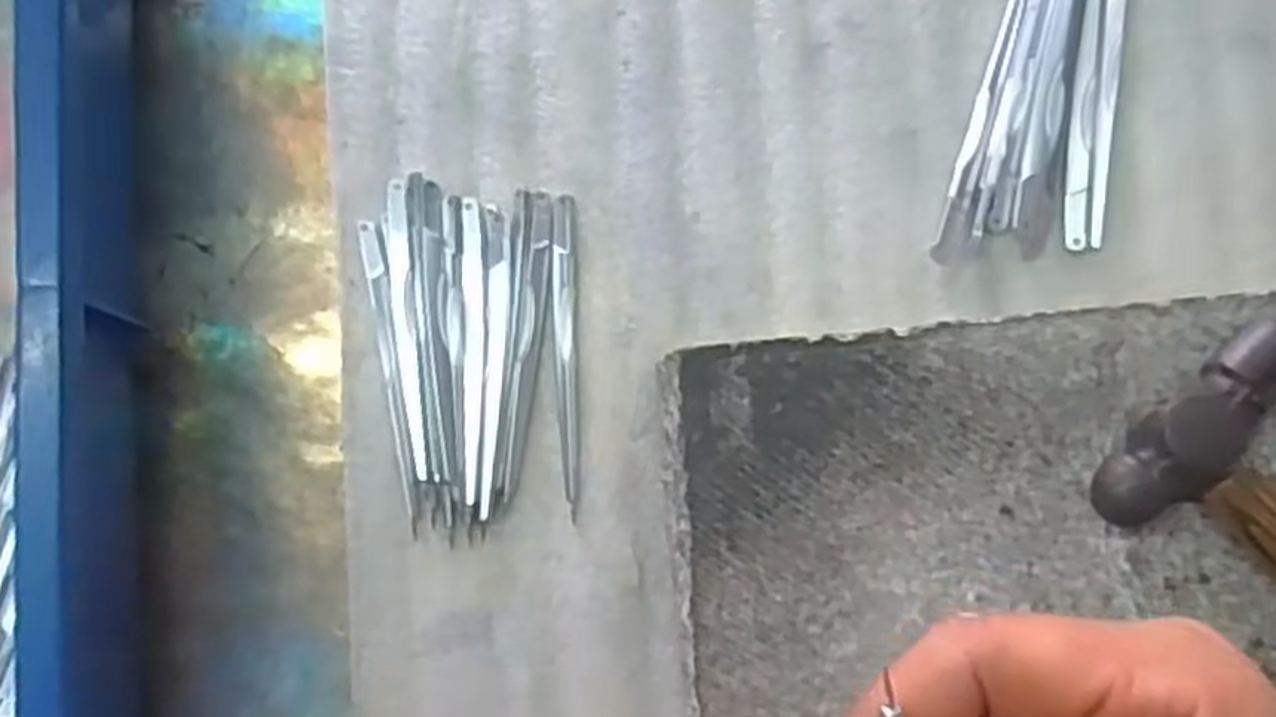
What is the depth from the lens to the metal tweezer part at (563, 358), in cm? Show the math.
Edges: (563, 195), (571, 517)
Real size across the view: about 10.8 cm
Size in pixels = sqrt((571 - 563)^2 + (517 - 195)^2) = 322 px
Focal length: about 1030 px
Distance from the camera = focal length * real size / size in pixels = 1030 * 10.8 / 322 = 34.5 cm
